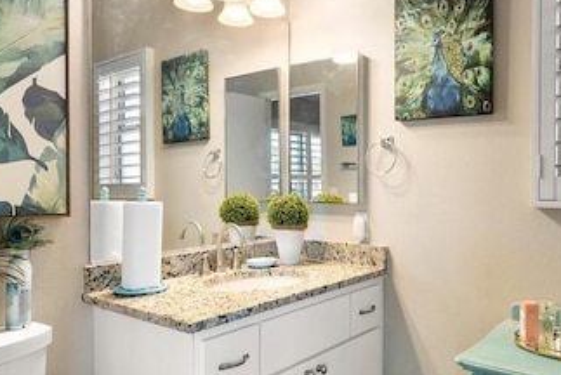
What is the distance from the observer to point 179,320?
1382 millimetres

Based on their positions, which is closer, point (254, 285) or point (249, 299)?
point (249, 299)

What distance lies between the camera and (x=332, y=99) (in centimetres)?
225

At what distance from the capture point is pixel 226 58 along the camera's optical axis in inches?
88.1

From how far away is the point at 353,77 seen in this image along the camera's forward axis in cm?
215

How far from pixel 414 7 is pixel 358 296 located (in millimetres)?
1262

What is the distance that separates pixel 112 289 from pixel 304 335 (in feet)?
2.28

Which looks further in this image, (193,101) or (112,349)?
(193,101)

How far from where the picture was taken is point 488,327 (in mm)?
1761

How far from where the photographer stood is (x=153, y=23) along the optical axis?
1.95 m

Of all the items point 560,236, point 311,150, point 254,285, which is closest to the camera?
point 560,236

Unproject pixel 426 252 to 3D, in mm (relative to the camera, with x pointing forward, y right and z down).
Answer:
(1950, 642, 284)

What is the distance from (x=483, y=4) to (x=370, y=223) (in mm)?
1050

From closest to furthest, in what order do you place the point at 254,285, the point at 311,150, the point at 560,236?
1. the point at 560,236
2. the point at 254,285
3. the point at 311,150

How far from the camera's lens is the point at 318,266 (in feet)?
7.14

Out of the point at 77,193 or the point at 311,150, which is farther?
the point at 311,150

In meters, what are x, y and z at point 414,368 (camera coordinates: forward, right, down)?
(2.00, 0.60, 0.81)

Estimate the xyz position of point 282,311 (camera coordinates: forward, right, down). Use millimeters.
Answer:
(1609, 19, 423)

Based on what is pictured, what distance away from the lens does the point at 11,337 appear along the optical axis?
146cm

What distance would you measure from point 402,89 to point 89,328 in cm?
151

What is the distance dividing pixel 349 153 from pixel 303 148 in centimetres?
29

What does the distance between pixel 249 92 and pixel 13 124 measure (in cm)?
103

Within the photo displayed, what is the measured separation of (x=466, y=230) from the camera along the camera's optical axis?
1816 millimetres
